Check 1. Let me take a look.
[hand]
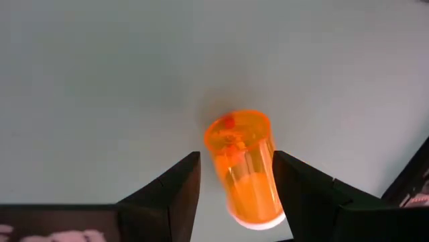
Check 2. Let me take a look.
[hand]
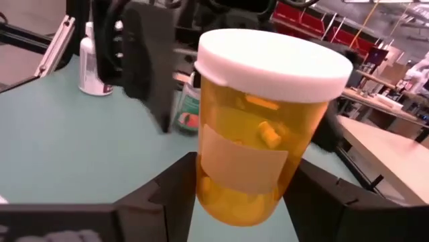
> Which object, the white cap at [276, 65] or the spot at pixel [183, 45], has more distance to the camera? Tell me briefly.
Farther: the spot at pixel [183, 45]
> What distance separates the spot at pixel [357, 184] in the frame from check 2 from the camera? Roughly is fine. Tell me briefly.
The depth is 50 centimetres.
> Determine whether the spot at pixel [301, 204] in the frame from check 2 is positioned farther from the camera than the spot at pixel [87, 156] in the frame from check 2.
No.
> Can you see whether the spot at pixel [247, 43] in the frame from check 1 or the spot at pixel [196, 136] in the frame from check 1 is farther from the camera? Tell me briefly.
The spot at pixel [196, 136] in the frame from check 1 is deeper.
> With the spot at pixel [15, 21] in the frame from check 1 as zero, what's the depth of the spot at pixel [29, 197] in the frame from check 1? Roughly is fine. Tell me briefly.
Estimated 4 centimetres.
